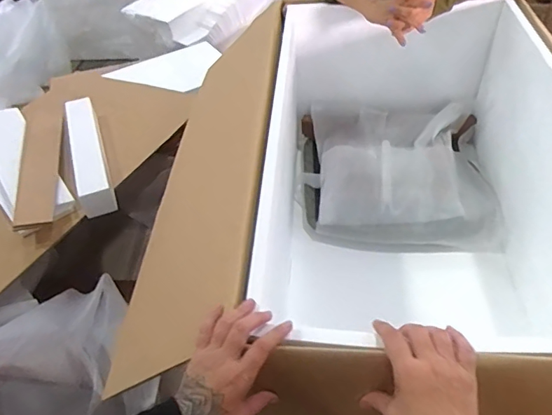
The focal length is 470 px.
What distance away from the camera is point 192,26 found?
2592 mm

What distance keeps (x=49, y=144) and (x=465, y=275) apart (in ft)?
3.530

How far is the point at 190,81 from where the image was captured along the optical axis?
5.320 ft

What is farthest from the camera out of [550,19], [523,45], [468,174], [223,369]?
[550,19]

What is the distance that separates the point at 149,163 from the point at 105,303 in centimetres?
45.7

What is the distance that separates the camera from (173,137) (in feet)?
4.109

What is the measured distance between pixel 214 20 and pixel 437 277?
202.5cm

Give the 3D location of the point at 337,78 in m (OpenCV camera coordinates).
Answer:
(0.171, -0.354, 1.289)

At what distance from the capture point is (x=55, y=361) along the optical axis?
0.759 meters

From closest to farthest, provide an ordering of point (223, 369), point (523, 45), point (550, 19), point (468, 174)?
point (223, 369), point (523, 45), point (468, 174), point (550, 19)

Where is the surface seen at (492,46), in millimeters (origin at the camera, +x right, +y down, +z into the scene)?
(560, -416, 1212)

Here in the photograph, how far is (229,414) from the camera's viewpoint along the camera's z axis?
0.497m

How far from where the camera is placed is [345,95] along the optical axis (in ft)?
4.325

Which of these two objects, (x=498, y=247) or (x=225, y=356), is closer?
(x=225, y=356)

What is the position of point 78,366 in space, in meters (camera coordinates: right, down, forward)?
(-0.326, 0.261, 0.770)

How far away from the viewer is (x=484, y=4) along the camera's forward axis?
1148mm

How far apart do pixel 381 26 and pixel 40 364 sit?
1.052 meters

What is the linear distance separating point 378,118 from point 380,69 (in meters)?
0.137

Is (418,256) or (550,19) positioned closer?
(418,256)

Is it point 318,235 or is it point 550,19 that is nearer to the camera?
point 318,235

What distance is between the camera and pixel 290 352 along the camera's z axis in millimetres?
532

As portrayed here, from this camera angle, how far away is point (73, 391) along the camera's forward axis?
0.778 meters

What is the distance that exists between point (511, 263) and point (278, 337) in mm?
796
